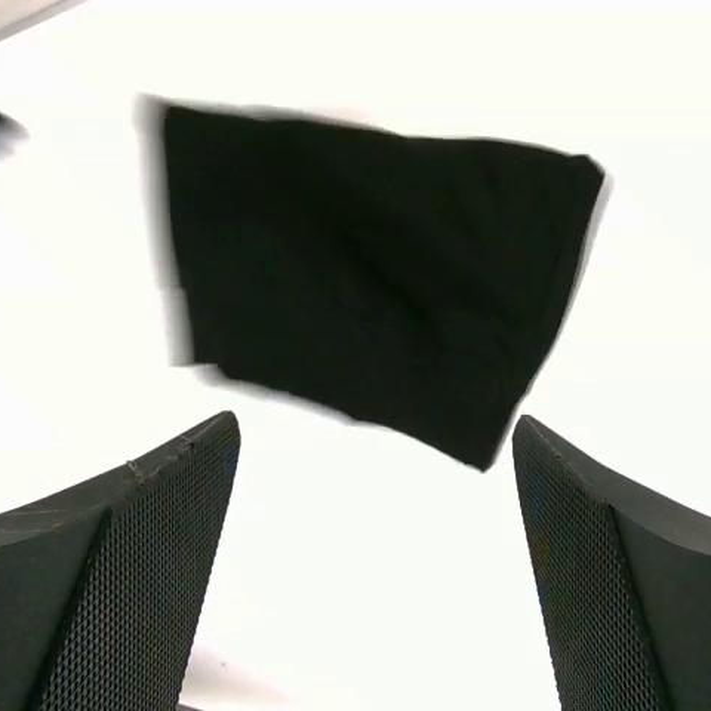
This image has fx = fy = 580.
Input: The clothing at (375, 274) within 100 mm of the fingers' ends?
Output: no
